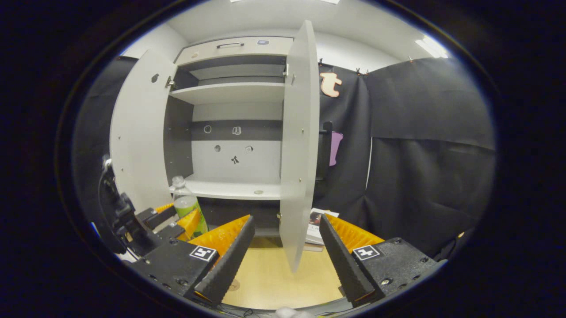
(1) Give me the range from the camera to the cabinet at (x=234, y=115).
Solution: Measured from the camera, the cabinet at (x=234, y=115) is 60.1 centimetres away.
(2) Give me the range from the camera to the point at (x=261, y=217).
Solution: Measured from the camera, the point at (x=261, y=217) is 67.7 centimetres away.
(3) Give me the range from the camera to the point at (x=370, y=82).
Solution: Measured from the camera, the point at (x=370, y=82) is 89.7 centimetres away.
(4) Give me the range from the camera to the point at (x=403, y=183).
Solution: Measured from the camera, the point at (x=403, y=183) is 73.0 centimetres away.
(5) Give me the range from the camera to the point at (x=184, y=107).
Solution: Measured from the camera, the point at (x=184, y=107) is 48.6 centimetres away.
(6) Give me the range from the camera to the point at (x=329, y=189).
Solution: Measured from the camera, the point at (x=329, y=189) is 114.1 centimetres away.
